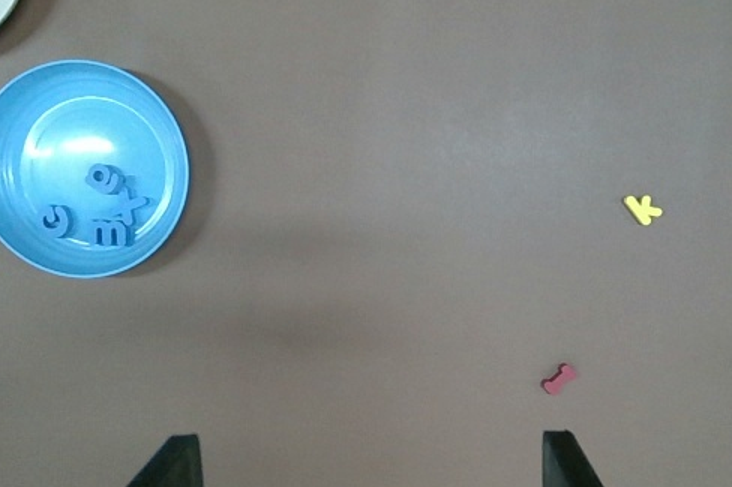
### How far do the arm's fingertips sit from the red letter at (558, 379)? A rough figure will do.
44 centimetres.

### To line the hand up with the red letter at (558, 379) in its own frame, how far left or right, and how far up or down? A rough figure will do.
Right 16 centimetres; down 13 centimetres.

